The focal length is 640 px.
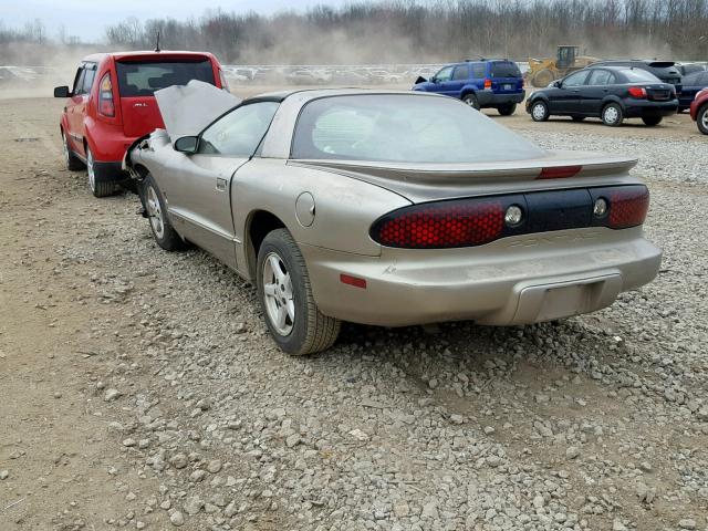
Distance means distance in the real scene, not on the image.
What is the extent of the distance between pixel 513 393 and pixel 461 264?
0.81 meters

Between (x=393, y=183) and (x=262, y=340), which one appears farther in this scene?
(x=262, y=340)

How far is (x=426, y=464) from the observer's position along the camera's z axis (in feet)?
8.82

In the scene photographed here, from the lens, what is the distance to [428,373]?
339cm

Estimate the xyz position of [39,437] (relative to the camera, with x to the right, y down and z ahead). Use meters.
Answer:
(-1.43, 0.78, 2.91)

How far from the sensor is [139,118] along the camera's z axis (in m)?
7.38

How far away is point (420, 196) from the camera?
282cm

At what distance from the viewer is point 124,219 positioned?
692 centimetres

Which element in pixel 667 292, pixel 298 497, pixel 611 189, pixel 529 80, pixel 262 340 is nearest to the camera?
pixel 298 497

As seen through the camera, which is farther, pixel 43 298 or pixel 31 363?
pixel 43 298

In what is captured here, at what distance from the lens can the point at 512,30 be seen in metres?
74.4

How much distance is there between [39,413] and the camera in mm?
3111

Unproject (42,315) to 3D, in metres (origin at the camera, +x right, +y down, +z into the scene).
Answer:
(-2.08, 0.34, 4.29)

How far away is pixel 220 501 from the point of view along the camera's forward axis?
8.18 feet

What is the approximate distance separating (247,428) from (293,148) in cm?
154

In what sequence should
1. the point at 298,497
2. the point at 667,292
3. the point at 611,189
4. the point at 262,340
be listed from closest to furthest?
the point at 298,497
the point at 611,189
the point at 262,340
the point at 667,292

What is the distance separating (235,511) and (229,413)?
0.71 metres

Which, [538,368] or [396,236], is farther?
[538,368]

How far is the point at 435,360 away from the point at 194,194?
7.01ft

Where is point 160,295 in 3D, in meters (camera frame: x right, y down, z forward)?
(-1.40, 0.22, 4.67)

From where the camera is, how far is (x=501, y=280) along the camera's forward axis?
2834mm

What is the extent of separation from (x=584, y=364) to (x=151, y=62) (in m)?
6.12

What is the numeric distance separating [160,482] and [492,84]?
18.8m
